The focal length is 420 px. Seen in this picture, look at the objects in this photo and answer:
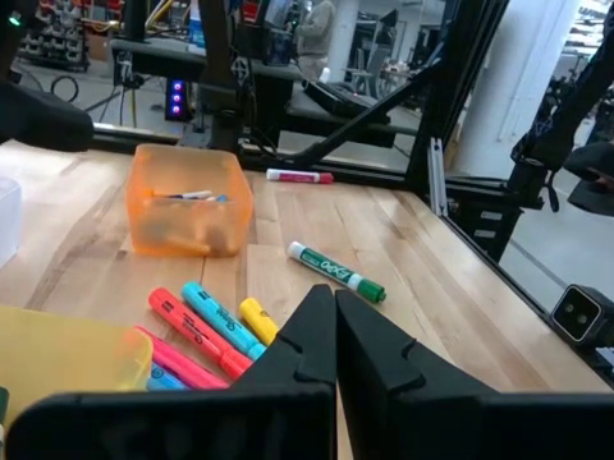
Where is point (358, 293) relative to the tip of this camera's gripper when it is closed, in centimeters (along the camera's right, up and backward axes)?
(4.5, -4.5, -31.7)

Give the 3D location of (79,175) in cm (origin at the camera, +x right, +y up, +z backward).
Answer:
(-31.7, 7.6, -57.0)

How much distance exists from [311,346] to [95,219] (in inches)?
18.54

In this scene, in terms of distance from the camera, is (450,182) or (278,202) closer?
(278,202)

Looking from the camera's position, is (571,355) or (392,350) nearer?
(392,350)

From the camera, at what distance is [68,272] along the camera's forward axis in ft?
1.216

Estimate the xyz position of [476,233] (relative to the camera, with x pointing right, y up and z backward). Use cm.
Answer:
(35.1, -0.7, -86.2)

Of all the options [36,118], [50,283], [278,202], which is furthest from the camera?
[278,202]

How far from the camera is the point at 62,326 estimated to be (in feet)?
0.771

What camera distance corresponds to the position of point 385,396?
0.063 meters

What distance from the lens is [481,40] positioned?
2.390ft

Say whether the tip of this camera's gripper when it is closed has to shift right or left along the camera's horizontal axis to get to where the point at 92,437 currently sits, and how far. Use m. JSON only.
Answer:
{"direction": "left", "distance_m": 0.027}

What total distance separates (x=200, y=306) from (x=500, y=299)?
335mm

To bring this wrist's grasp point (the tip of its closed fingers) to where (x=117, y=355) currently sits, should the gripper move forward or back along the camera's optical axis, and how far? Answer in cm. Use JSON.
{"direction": "forward", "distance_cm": 12.9}

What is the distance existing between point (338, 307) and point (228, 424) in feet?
0.188

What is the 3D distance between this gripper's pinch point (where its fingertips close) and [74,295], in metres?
0.308

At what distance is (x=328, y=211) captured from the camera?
0.623 metres

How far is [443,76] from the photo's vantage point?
0.742m

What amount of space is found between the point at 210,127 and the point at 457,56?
17.58 inches

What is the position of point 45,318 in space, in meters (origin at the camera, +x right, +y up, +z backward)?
(-0.151, -0.051, -0.233)

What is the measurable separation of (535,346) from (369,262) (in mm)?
192

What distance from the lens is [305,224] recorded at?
0.566 metres

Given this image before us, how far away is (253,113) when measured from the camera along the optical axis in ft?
2.436

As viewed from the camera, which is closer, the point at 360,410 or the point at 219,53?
the point at 360,410

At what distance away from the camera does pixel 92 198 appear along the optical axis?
51.4 cm

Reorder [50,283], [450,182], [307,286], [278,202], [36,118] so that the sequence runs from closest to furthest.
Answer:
[36,118] < [50,283] < [307,286] < [278,202] < [450,182]

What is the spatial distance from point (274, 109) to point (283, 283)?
2.271ft
